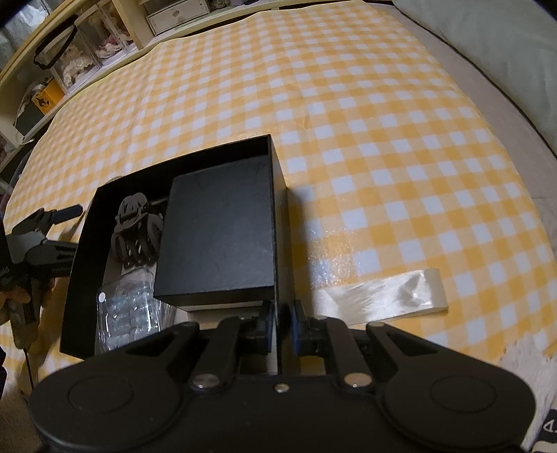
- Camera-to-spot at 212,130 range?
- about 30.5 centimeters
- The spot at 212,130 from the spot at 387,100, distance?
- about 22.8 centimeters
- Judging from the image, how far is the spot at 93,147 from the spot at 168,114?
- about 17.2 centimeters
